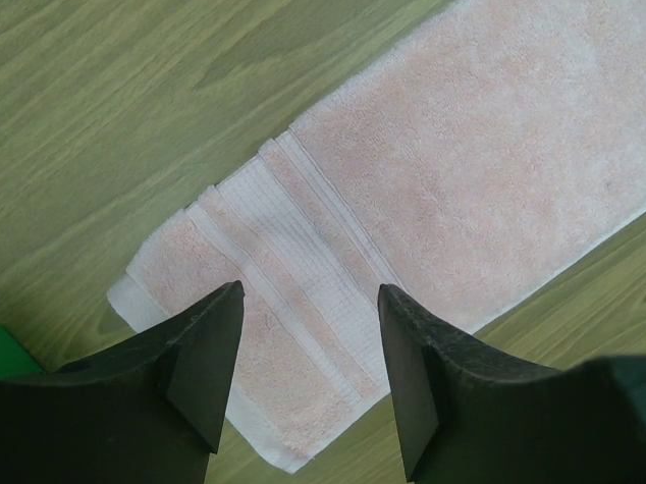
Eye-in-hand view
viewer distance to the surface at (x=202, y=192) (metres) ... 0.24
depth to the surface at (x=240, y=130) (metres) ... 0.23
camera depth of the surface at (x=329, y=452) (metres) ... 0.27
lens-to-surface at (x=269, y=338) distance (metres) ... 0.25
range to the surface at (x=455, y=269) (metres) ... 0.25
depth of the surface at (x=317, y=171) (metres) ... 0.23
